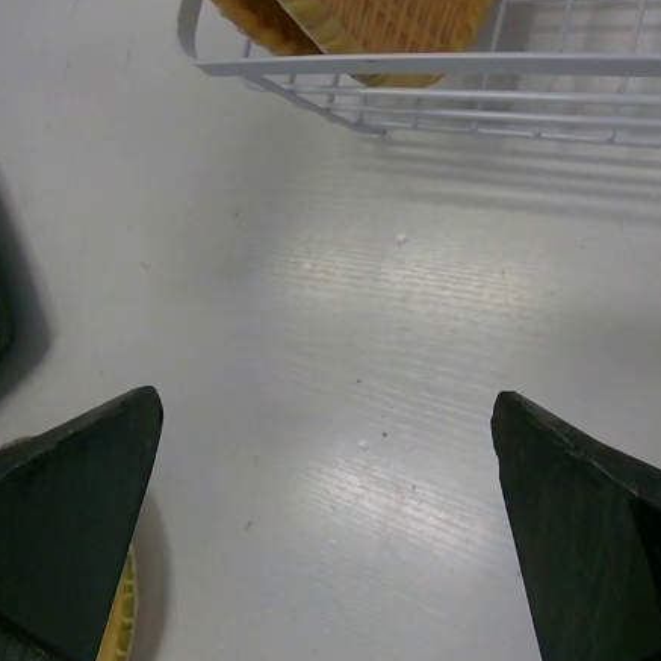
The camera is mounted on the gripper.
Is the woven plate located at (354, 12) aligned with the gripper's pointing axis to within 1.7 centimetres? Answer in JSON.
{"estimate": false}
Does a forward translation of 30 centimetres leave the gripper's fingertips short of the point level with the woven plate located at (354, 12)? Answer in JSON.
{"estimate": false}
